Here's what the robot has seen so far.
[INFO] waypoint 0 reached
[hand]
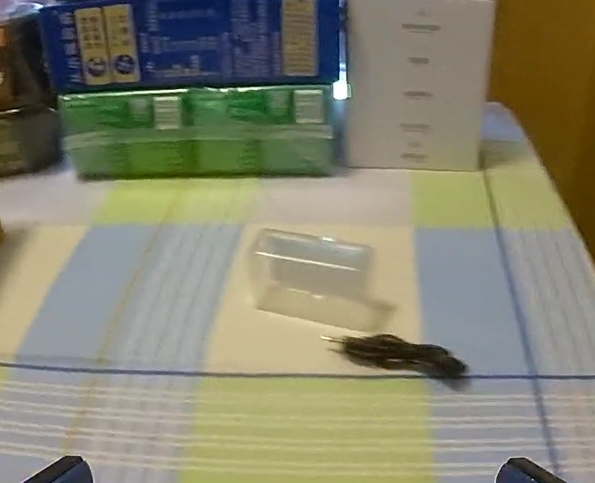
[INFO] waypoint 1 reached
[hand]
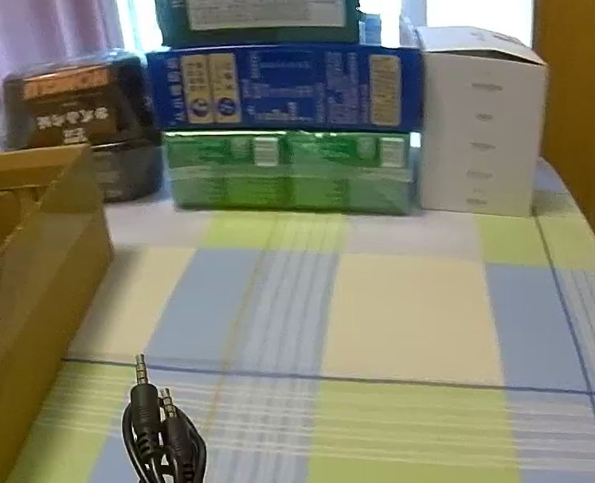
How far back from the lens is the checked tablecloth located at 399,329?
49.2 cm
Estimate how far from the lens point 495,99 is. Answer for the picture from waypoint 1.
59.1 cm
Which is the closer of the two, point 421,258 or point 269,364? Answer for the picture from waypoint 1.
point 269,364
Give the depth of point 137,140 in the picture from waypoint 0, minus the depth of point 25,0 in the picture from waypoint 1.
-93.2 cm
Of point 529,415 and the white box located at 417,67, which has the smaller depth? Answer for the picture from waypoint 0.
point 529,415
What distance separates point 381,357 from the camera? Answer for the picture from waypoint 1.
46.5 cm
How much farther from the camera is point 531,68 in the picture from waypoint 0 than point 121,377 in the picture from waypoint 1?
27.4 cm
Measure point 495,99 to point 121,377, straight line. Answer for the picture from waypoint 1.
45.9 cm
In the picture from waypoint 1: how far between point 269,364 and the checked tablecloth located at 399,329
11.4 cm
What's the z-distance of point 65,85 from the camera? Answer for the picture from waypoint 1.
61.2 cm
